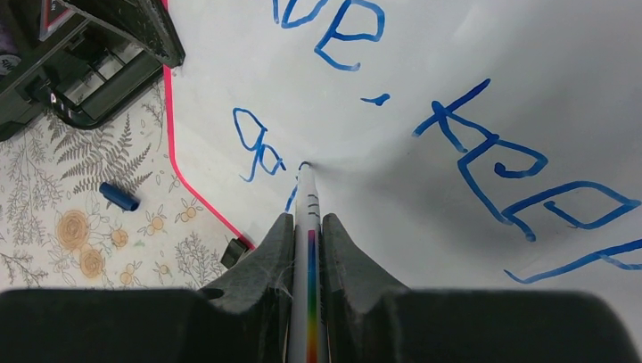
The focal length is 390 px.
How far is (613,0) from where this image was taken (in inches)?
3.65

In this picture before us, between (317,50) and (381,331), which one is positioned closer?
(381,331)

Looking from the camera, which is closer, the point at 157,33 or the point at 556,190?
the point at 556,190

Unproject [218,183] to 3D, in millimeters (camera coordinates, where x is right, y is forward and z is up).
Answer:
(-75, 282, -1)

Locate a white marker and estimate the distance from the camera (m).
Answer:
[307, 215], 0.143 m

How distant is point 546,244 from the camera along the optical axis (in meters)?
0.141

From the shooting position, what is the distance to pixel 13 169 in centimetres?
40.5

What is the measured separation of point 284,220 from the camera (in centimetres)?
13.4

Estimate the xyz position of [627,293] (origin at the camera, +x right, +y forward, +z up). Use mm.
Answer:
(103, 132, -38)

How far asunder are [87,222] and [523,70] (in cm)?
39.9

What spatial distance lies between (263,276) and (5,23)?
0.435 metres

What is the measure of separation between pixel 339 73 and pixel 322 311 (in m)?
0.097

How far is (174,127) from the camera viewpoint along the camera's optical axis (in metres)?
0.277

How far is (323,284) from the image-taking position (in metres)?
0.102

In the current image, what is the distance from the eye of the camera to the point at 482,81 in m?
0.122

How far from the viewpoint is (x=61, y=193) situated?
38.7cm

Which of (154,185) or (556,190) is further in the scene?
(154,185)
